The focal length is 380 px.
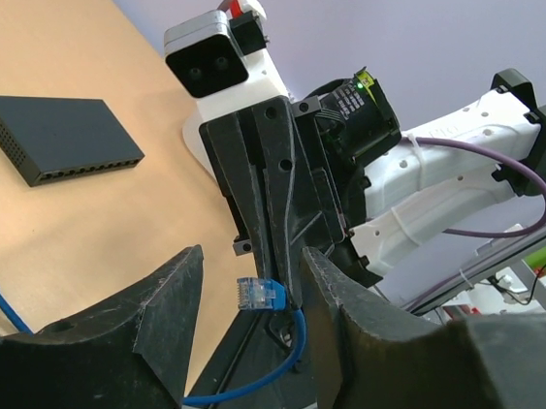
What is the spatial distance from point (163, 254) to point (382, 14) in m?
0.581

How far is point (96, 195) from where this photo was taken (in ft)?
1.393

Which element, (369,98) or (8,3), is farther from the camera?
(8,3)

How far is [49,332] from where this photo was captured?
0.065 meters

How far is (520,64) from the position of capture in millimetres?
671

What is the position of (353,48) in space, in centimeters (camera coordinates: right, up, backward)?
(15.3, 29.6, -72.7)

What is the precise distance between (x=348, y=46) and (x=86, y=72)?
18.33 inches

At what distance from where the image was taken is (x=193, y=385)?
372mm

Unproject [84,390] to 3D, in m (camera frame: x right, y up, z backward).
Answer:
(-0.028, -0.028, -0.055)

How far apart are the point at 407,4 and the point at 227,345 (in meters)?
0.648

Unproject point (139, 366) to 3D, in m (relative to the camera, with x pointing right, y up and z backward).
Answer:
(-0.026, -0.032, -0.072)

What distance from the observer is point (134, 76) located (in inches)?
25.80

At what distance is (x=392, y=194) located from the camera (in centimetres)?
38.1

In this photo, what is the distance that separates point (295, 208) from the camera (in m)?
0.238

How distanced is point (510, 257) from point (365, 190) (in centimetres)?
53.9

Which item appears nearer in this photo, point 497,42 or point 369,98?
point 369,98

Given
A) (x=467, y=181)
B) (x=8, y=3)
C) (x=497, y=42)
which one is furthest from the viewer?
(x=497, y=42)

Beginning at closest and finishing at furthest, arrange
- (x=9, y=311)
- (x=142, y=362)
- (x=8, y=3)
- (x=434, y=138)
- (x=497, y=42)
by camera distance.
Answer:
(x=142, y=362), (x=9, y=311), (x=434, y=138), (x=8, y=3), (x=497, y=42)

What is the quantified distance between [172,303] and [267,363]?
16.13 inches

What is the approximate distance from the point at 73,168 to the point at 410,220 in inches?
15.53

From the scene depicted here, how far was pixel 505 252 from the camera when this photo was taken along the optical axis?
2.427 ft

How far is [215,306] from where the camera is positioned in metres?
0.464

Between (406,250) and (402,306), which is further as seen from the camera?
(402,306)
